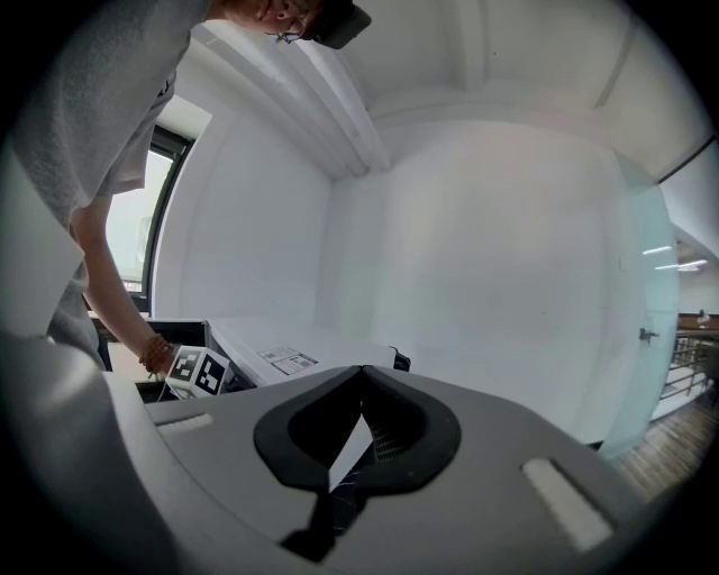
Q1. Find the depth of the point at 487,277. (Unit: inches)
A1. 33.0 inches.

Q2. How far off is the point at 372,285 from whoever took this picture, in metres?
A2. 1.140 metres.

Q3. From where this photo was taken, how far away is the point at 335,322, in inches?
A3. 49.1 inches.

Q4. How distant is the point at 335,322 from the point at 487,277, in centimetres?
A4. 104.4 centimetres.

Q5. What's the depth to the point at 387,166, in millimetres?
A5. 1114 millimetres.

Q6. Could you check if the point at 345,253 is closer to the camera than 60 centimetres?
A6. No.

